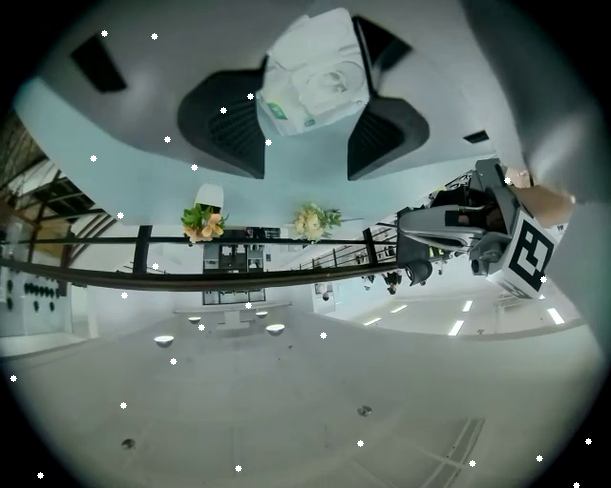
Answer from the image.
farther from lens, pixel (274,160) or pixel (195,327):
pixel (195,327)
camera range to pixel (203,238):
0.31 m
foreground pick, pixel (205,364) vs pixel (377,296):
pixel (205,364)
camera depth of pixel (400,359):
1.85 m
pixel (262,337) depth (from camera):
4.82 m
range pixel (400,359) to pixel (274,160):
3.19 m
